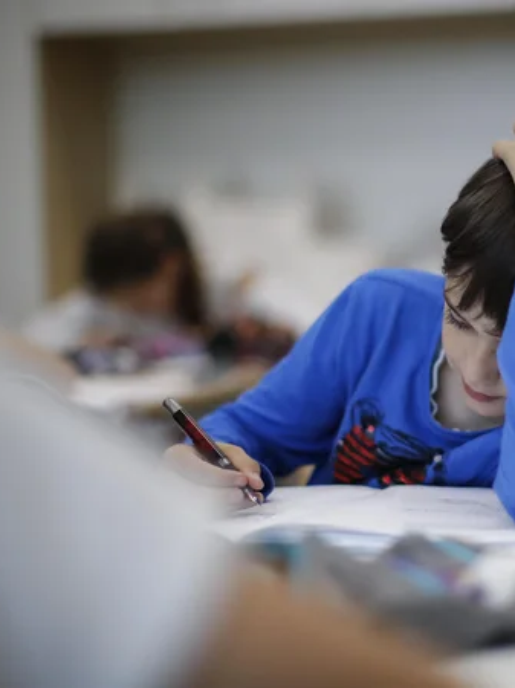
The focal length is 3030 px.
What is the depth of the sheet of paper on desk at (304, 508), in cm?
242.2
